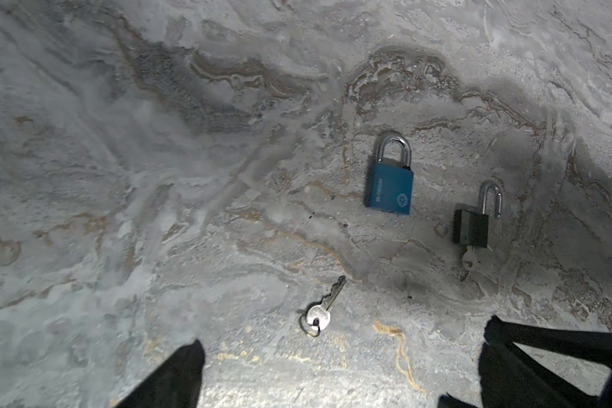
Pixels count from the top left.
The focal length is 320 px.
Turn the picture upside down. Is the black padlock near column 472, row 224 now to the left or right of the small silver key near column 317, row 314?
left

To start with the leftmost of the two items in the image, which should the arm pick up, the small silver key near column 317, row 314 or the black padlock near column 472, row 224?
the small silver key

